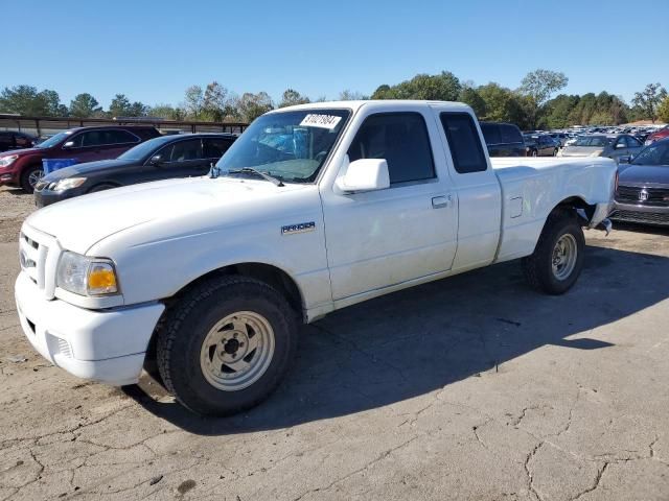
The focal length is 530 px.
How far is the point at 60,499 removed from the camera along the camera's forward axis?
2570 millimetres

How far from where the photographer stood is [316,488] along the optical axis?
263cm

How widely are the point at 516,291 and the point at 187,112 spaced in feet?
248

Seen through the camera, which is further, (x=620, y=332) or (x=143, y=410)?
(x=620, y=332)

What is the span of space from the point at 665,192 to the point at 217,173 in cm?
730

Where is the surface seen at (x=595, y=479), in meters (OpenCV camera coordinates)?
(1.30, 1.15, 2.66)

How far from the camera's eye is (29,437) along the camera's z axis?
3.09 metres

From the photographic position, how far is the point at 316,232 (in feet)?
11.5

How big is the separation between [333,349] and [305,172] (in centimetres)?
147

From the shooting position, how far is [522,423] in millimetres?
3180

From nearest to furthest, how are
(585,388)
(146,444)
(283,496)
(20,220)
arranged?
(283,496) → (146,444) → (585,388) → (20,220)

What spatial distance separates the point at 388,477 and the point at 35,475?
1.82 metres

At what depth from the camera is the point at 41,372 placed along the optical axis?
12.9ft

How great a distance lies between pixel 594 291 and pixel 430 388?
9.80 ft

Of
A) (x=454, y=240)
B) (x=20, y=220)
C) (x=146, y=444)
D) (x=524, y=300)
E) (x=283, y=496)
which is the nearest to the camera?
(x=283, y=496)

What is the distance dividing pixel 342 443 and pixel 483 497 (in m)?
0.82

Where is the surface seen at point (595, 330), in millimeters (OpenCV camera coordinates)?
(2261, 693, 4617)

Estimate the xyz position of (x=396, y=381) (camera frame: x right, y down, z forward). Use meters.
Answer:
(0.44, 0.92, 3.74)

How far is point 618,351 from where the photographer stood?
165 inches

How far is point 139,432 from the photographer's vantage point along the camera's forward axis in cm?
316

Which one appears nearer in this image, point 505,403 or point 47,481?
point 47,481

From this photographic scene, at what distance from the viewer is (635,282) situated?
6.05 m

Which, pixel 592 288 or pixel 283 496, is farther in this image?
pixel 592 288
